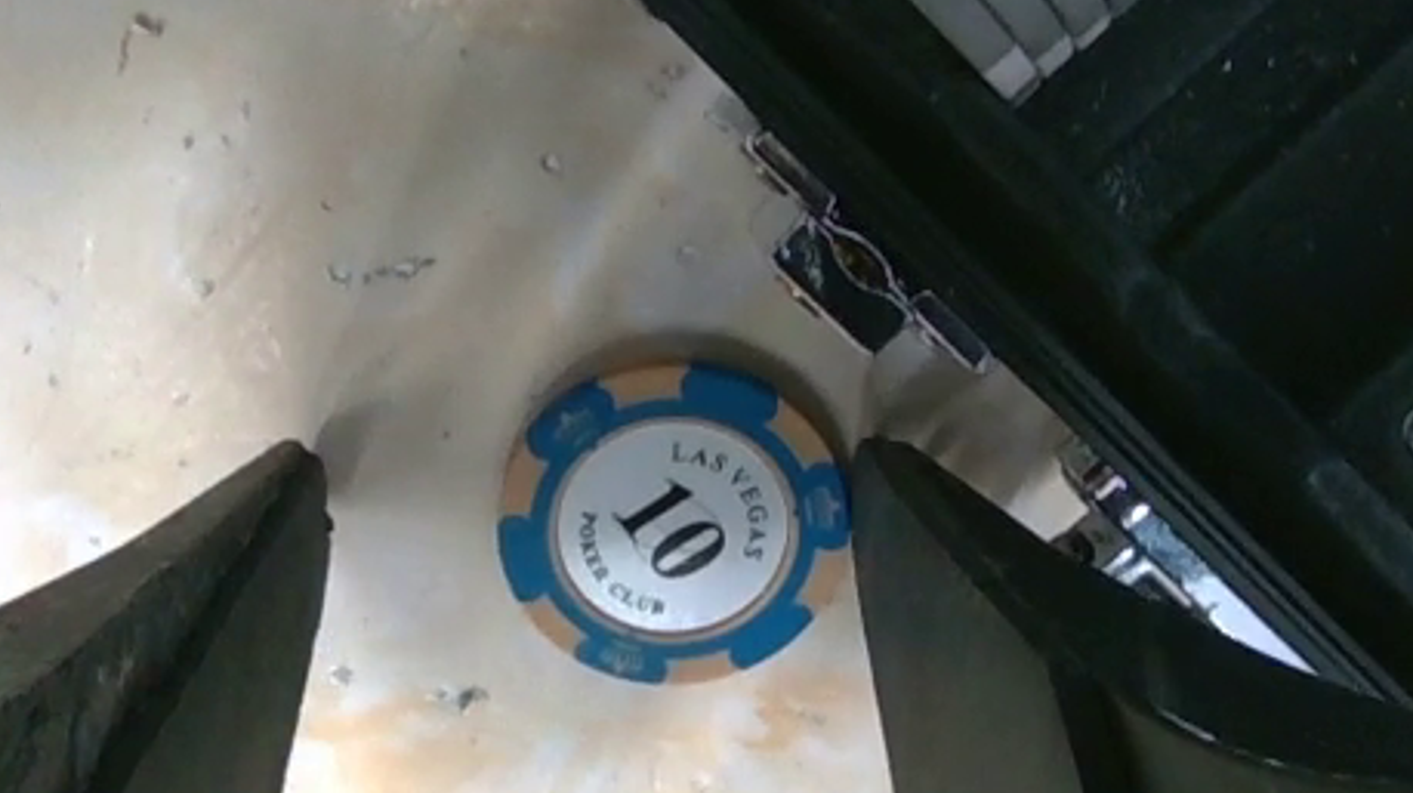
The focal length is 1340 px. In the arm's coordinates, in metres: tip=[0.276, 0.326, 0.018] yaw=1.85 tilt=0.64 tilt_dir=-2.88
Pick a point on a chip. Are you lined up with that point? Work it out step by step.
Chip: at (671, 485)
Spot straight below the gripper: (595, 460)
Offset right in the picture ≈ 0.008 m
Offset up in the picture ≈ -0.003 m
Picture right, in the arm's axes = (cos(yaw), sin(yaw)) = (cos(1.85), sin(1.85)) = (-0.276, 0.961)
Picture up, in the arm's axes = (-sin(yaw), cos(yaw)) = (-0.961, -0.276)
Move = offset right × picture right + offset up × picture up = 0.008 × (-0.276, 0.961) + (-0.003) × (-0.961, -0.276) = (0.001, 0.009) m
Target = tip + move = (0.276, 0.326) + (0.001, 0.009) = (0.277, 0.335) m
Length of the move = √(0.001² + 0.009²) = 0.009 m
Lined up (within 0.02 m)? 0.009 < 0.02, so yes
